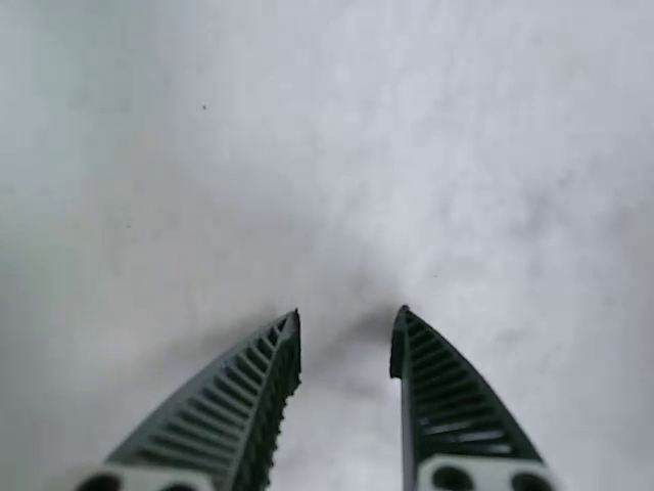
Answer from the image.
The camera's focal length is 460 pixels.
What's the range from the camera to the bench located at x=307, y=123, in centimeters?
around 12.8 cm

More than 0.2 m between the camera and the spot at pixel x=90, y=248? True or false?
false

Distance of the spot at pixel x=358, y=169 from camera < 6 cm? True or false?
false

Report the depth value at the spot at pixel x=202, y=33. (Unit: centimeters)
around 12.9 cm

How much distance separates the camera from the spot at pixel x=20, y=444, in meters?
around 0.139 m

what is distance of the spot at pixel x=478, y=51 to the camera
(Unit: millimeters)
around 124 mm

